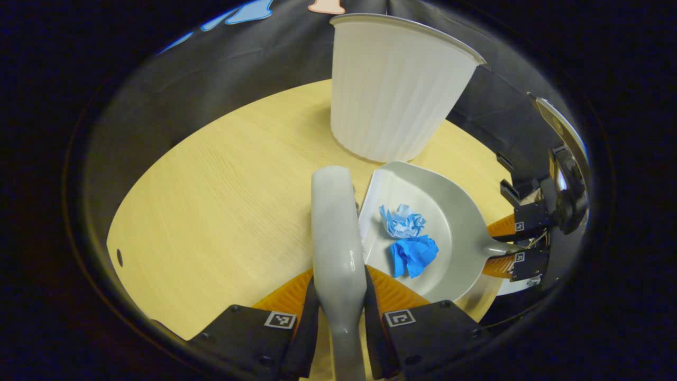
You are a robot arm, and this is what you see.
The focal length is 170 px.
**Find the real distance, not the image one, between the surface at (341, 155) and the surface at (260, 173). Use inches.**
4.8 inches

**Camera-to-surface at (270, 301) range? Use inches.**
3.2 inches

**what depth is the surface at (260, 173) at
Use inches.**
8.5 inches

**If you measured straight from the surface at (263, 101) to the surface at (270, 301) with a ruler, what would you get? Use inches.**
17.1 inches

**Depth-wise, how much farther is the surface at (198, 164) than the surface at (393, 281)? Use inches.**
4.2 inches

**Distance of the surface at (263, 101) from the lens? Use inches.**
12.8 inches

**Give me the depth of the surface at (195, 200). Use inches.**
7.2 inches

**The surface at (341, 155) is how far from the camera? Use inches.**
9.9 inches

